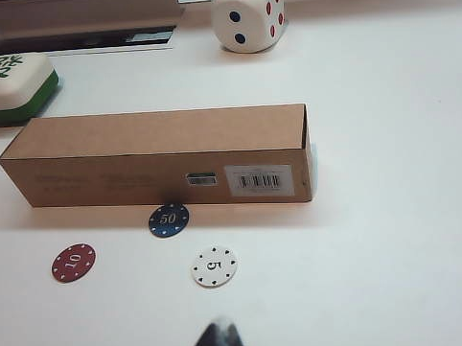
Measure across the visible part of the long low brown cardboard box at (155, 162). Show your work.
Actual span ≈ 8.9 cm
Opposite edges: (153, 113), (157, 203)
Span in the image = √((157 - 153)² + (203 - 113)²) = 90 px
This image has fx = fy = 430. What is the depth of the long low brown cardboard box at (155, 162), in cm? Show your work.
Depth = focal length × actual span / span in the image = 430 × 8.9 / 90 = 42.5 cm
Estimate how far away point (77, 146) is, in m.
0.411
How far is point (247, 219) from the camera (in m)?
0.401
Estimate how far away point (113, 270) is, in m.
0.382
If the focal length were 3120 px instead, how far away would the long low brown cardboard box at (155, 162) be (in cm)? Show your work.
Depth = focal length × actual span / span in the image = 3120 × 8.9 / 90 = 308.5 cm
